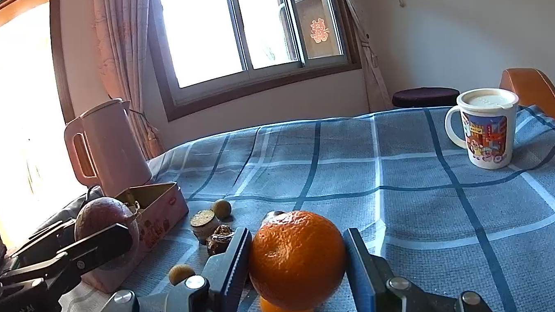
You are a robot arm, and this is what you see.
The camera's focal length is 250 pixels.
[request] Hey, how wide's the orange at (297, 259) in centimetres?
[reply] 4.2 cm
[request] Which is the closer of the two, the orange at (297, 259) or the printed mug at (487, 109)?
[reply] the orange
[request] Estimate the camera's range to the pink jug at (113, 161). Measure in centimetres.
[reply] 46.7 cm
